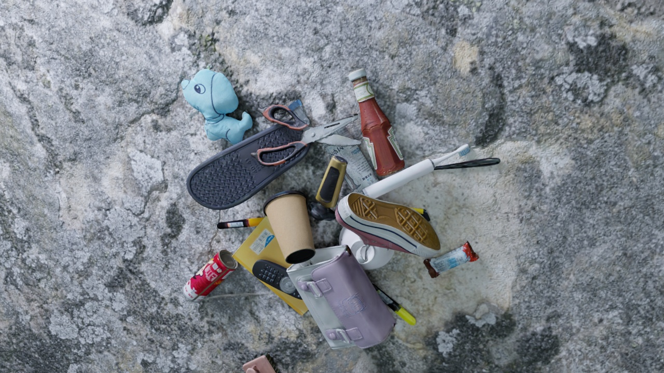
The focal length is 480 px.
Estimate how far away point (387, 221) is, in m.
0.851
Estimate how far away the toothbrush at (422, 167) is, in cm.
90.1
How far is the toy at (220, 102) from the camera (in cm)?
98.3
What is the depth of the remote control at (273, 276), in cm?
101.9
